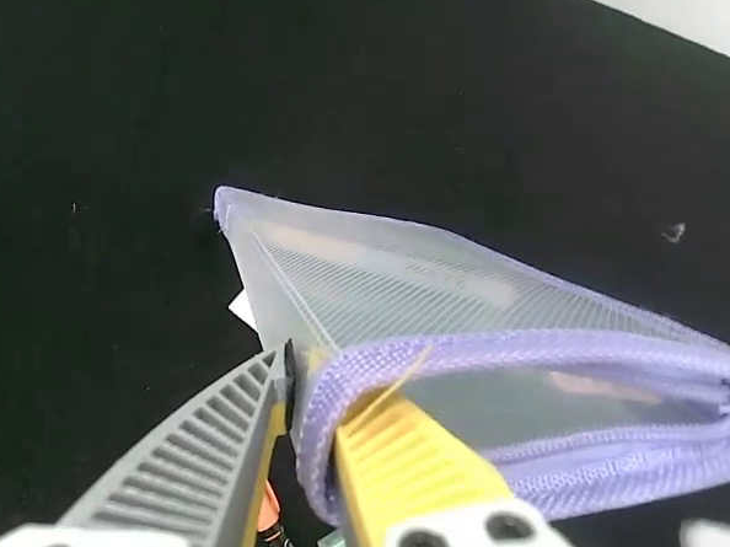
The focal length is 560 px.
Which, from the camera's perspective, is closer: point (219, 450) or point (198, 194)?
point (219, 450)

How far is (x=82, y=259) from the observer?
268 mm

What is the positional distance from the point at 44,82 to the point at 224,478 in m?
0.266

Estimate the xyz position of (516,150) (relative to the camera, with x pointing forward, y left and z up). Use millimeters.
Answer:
(371, -100, 81)

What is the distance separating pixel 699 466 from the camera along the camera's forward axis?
144mm

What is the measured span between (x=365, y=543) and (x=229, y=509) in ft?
0.067

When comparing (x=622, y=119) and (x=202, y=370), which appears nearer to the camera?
(x=202, y=370)

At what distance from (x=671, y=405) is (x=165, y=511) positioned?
131mm

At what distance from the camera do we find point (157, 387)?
0.270m

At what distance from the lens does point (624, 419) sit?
15.0 cm

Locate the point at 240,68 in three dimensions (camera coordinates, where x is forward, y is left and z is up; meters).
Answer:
(0.313, 0.071, 0.116)

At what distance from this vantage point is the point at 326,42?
33.6 cm

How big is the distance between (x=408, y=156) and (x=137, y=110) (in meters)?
0.156

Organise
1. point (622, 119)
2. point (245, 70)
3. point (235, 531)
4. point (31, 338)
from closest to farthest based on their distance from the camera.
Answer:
point (235, 531)
point (31, 338)
point (245, 70)
point (622, 119)

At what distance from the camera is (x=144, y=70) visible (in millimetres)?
294

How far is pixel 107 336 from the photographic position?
0.266 m

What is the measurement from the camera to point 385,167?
13.17 inches

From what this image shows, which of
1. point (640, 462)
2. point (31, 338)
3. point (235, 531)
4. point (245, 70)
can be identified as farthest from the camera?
point (245, 70)

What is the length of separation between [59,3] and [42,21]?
0.014 metres

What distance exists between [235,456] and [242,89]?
261mm

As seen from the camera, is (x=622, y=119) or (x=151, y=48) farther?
(x=622, y=119)

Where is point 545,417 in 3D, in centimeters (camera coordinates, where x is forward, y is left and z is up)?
(15.3, -4.8, -3.9)

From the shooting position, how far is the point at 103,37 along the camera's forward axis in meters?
0.290
